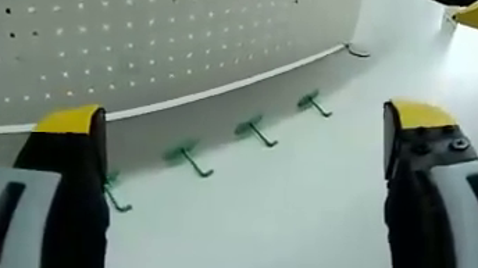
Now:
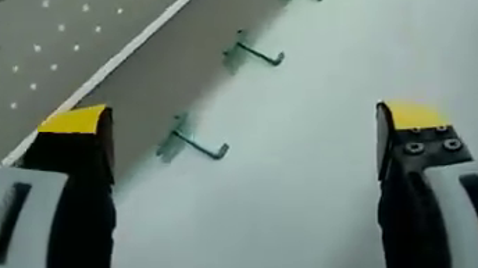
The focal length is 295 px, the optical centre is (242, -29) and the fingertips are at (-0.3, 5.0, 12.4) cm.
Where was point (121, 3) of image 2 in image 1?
[114, 82]
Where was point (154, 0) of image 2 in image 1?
[140, 94]
